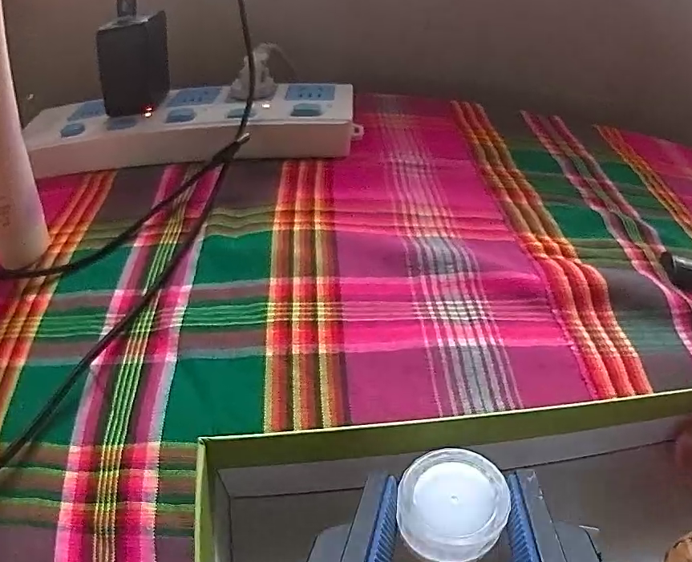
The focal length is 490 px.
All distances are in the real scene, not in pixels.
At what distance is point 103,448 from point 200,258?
0.104 meters

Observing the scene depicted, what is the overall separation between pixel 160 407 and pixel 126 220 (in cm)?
13.3

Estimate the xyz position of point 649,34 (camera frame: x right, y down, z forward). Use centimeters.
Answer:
(29.4, -27.6, 40.2)

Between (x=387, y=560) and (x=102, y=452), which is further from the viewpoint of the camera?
(x=102, y=452)

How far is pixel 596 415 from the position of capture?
134 mm

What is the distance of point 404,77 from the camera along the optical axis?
0.434 metres

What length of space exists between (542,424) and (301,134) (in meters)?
0.230

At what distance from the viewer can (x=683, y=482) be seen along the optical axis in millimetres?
142

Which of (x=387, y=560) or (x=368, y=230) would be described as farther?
(x=368, y=230)

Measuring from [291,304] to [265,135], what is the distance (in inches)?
5.40

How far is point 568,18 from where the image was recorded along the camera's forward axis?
399mm

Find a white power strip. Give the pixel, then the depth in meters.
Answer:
(195, 127), 0.293 meters

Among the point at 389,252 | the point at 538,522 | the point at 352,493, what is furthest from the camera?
the point at 389,252

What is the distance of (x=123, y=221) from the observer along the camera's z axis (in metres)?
0.259

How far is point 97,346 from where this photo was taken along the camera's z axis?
0.606 ft

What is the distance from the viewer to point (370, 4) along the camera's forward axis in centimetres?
39.4

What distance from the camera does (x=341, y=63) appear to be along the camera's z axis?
1.390 ft

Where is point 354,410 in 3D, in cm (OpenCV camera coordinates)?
(0.3, 4.5, 16.9)

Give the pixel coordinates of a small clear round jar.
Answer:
[453, 504]
